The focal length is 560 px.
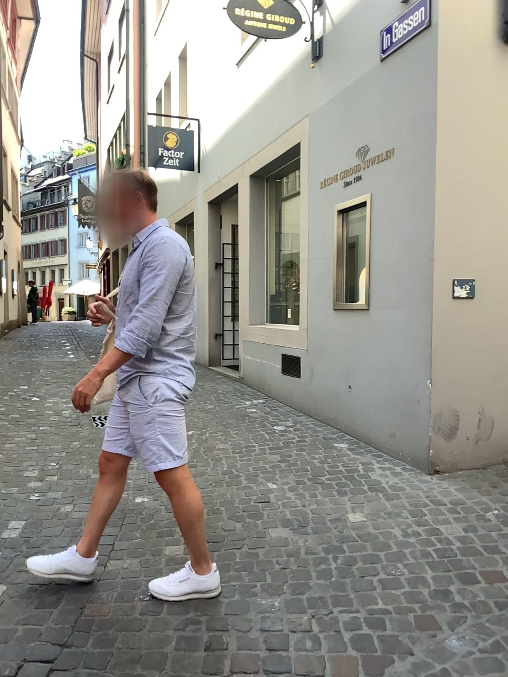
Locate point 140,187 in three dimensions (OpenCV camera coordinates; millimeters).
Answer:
(-442, -573, 2164)

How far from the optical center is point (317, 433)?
4496 millimetres

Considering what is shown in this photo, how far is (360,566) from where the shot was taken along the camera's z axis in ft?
8.03

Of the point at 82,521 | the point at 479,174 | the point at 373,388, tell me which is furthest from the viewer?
the point at 373,388

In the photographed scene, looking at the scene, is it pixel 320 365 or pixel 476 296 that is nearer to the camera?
pixel 476 296

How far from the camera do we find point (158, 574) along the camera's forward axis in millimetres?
2430

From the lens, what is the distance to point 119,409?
234cm

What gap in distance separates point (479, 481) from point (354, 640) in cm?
171

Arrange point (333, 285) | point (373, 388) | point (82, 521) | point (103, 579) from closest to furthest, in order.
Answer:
1. point (103, 579)
2. point (82, 521)
3. point (373, 388)
4. point (333, 285)

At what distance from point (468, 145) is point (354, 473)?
215cm

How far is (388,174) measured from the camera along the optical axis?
3846 millimetres

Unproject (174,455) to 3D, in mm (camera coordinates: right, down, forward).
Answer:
(-309, 455, 2160)

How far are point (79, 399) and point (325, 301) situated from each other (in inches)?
120

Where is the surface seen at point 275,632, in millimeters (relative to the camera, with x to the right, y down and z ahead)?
(72, 1063, 2021)

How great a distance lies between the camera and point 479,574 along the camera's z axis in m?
2.37

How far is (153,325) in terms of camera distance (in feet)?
6.70

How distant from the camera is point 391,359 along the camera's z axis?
12.7 ft

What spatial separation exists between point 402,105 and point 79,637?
3.48 m

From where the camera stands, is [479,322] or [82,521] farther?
[479,322]

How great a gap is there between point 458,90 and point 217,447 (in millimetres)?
2917

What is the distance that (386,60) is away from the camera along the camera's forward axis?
385 cm

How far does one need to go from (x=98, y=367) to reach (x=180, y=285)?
43 cm

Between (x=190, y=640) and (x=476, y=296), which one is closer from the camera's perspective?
(x=190, y=640)
